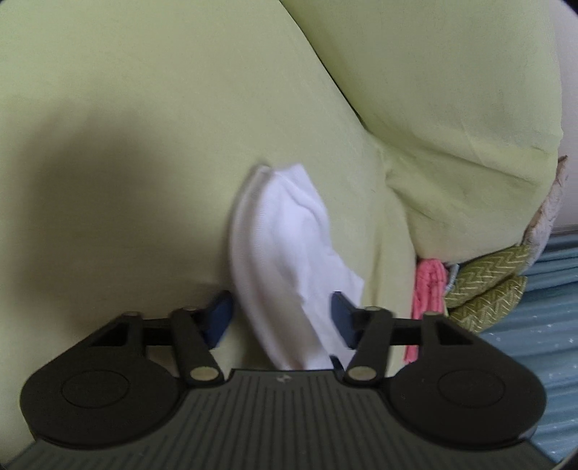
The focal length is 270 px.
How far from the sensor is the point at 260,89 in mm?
217

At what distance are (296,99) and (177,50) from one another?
0.501 feet

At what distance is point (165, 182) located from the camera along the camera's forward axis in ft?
0.466

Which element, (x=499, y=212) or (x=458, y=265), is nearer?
(x=499, y=212)

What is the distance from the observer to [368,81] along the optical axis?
1.207 feet

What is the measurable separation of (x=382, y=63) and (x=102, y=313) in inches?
17.16

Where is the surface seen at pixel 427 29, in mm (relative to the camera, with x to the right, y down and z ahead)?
(193, -276, 250)

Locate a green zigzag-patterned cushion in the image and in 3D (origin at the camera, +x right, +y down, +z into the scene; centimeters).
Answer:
[484, 289], at (63.1, 17.5, 67.5)

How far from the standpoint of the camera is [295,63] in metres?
0.280

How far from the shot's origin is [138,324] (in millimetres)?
83

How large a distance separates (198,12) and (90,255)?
19.8cm

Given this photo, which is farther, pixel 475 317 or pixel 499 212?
pixel 475 317

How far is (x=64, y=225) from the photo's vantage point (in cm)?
9.3

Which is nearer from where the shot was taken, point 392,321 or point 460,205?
point 392,321

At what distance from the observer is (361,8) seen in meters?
0.256

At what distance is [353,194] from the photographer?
388mm

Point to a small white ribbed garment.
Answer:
(285, 253)

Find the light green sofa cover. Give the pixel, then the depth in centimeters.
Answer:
(144, 126), 13.0 centimeters

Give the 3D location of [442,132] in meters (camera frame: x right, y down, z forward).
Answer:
(0.281, -0.181, 0.402)

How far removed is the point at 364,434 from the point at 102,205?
13.6cm
